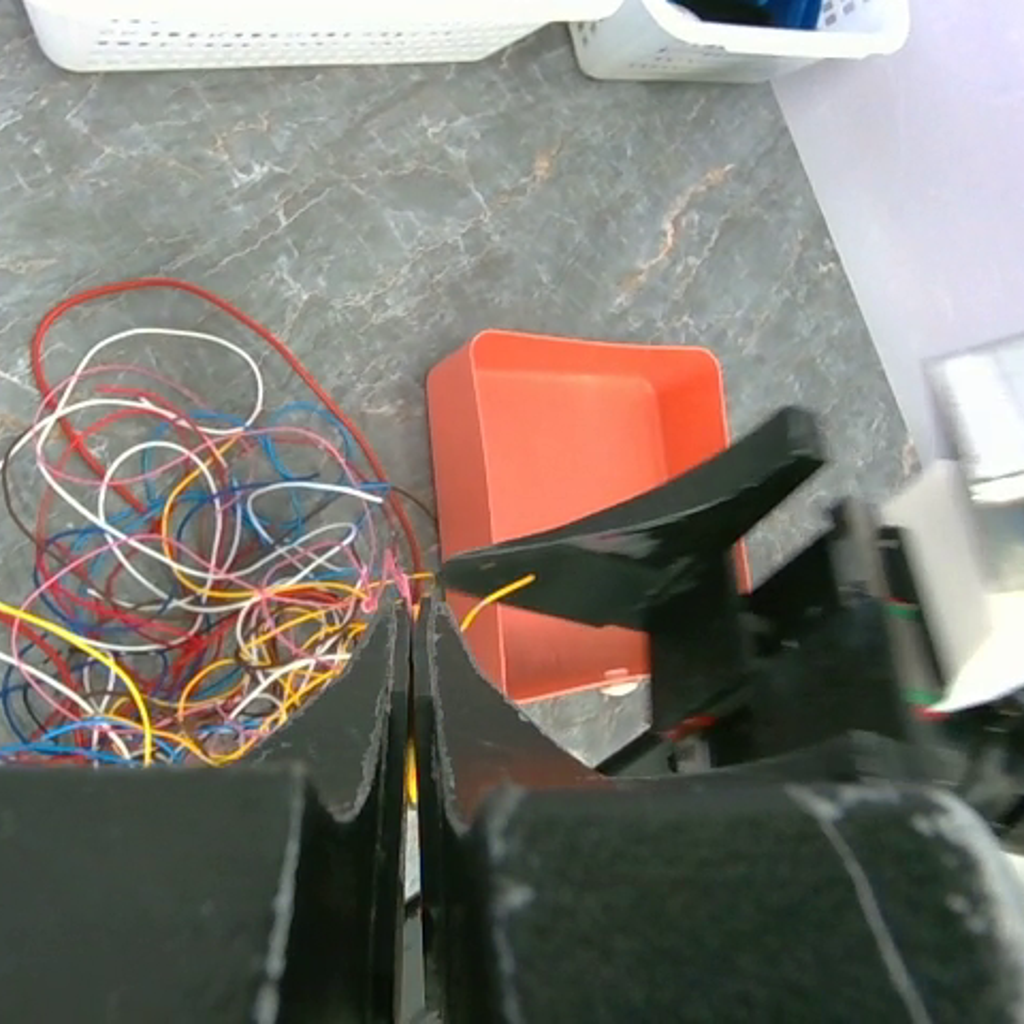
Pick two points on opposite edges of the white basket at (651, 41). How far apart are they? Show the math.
Actual size ≈ 24.0 cm
Opposite edges: (574, 41), (903, 41)
Size in pixels = 903 - 574 = 329 px
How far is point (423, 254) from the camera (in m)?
0.511
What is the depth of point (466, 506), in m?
0.456
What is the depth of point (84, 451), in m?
0.407
